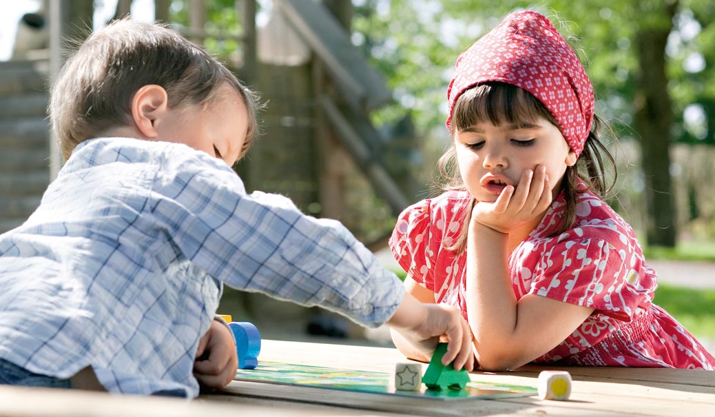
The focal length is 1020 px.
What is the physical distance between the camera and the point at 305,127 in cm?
1102

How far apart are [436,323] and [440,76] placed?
28.0 meters

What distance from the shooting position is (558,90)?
2.65 metres

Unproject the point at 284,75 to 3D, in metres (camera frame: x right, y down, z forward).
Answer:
(-0.77, -1.41, 10.82)

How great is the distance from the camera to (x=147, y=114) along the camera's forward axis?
6.86 ft

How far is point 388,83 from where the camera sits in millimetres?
27766

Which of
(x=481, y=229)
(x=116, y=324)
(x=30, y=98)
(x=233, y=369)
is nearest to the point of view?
(x=116, y=324)

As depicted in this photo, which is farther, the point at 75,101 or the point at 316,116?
the point at 316,116

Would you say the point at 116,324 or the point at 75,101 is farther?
the point at 75,101

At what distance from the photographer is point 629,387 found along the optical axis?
87.6 inches

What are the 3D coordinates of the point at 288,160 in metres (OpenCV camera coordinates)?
(-0.74, -0.51, 10.86)

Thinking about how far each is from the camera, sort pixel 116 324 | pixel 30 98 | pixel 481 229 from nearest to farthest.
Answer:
pixel 116 324
pixel 481 229
pixel 30 98

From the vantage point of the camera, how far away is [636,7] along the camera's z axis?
58.6ft

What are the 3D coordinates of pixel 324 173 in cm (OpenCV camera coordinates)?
(-36, -38, 1104)

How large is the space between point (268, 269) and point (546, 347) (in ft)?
3.21

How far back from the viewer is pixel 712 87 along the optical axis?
23.6m

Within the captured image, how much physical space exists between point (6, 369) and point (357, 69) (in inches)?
360

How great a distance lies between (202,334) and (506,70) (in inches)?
44.6

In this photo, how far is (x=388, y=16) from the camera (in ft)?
99.8

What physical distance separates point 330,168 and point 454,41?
50.0 ft

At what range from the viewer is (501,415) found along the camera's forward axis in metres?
1.75

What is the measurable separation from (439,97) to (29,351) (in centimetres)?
2854

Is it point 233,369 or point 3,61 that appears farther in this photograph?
point 3,61
